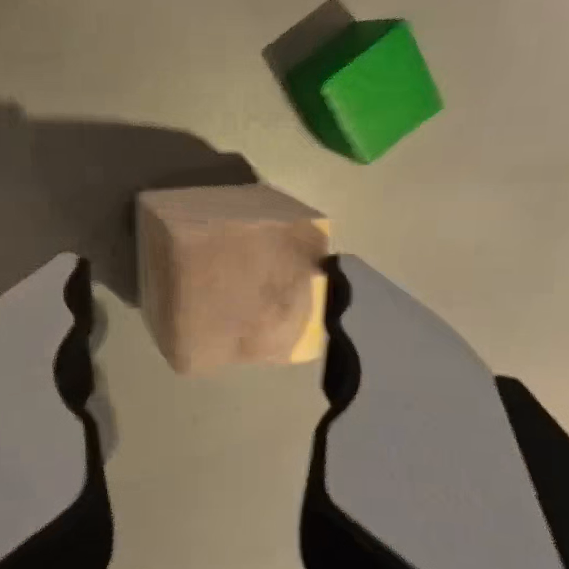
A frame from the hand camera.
[request] Please tell me the depth of point (x=281, y=268) as seen from the camera.
[1] 0.069 m
[2] 0.134 m
[reply] 2
[request] I need to know: is point (x=404, y=52) over 0.07 m from the camera?
[1] No
[2] Yes
[reply] 2
[request] What's farther from the viewpoint: point (x=281, y=255) or point (x=444, y=351)?
[1] point (x=444, y=351)
[2] point (x=281, y=255)
[reply] 2
